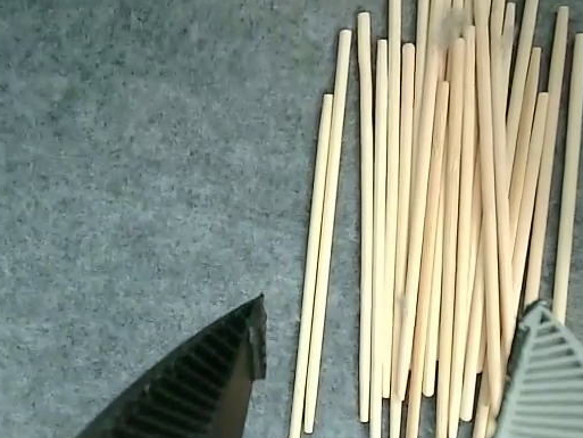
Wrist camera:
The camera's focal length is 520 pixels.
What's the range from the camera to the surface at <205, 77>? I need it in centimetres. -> 23.3 centimetres
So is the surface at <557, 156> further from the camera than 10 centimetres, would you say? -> Yes
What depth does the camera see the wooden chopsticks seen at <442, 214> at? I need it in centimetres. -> 23.9 centimetres
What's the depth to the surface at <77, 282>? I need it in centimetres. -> 25.0 centimetres
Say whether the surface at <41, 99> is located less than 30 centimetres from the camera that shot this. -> Yes
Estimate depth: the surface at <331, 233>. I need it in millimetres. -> 242 millimetres
